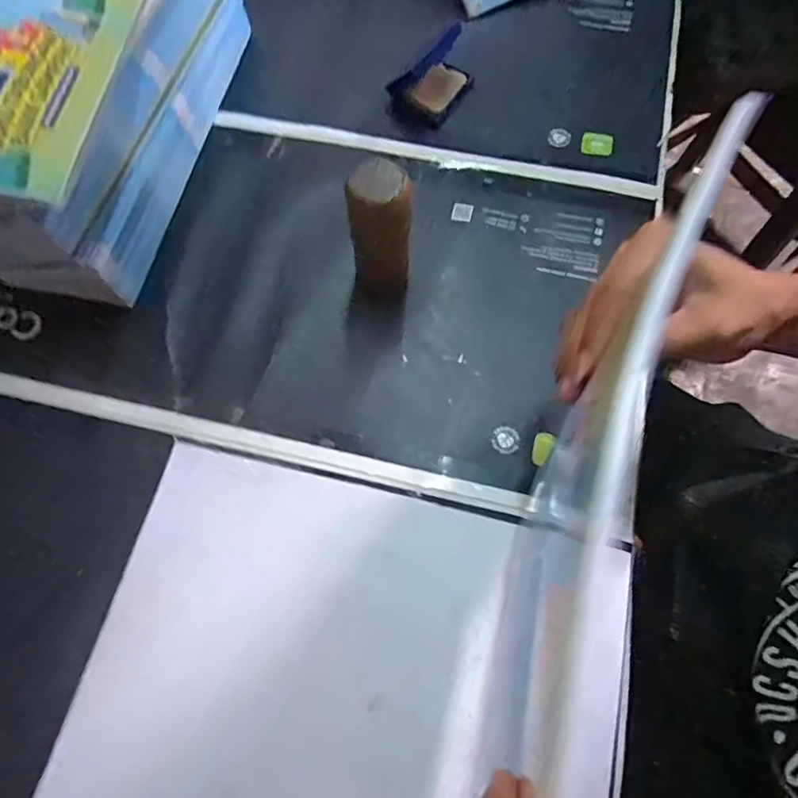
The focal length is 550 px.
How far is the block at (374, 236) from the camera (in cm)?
38.8
